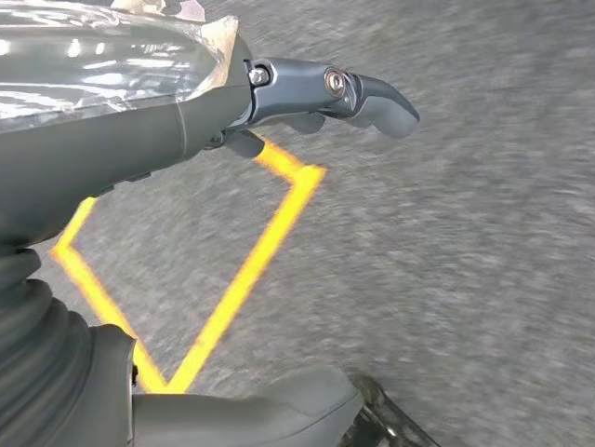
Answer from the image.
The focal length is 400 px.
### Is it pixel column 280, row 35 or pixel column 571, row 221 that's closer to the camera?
Looks like pixel column 571, row 221.

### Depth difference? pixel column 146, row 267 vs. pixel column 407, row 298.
Close to 24.6 cm.

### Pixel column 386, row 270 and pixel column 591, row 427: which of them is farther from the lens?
Pixel column 386, row 270 is deeper.

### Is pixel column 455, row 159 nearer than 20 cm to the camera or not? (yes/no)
no

